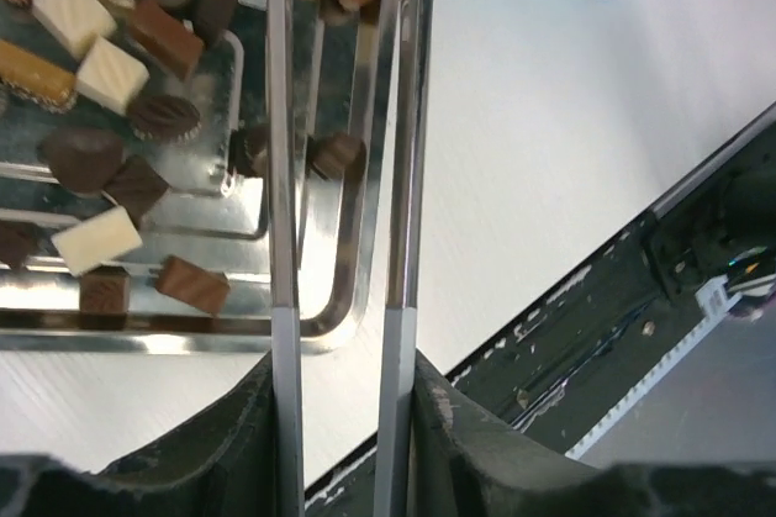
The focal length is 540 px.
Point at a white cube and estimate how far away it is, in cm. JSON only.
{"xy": [86, 22], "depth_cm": 24.5}
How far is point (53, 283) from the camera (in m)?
0.267
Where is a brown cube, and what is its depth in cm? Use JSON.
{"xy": [199, 286], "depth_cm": 27.9}
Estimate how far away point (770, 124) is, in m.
0.457
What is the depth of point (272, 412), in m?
0.104
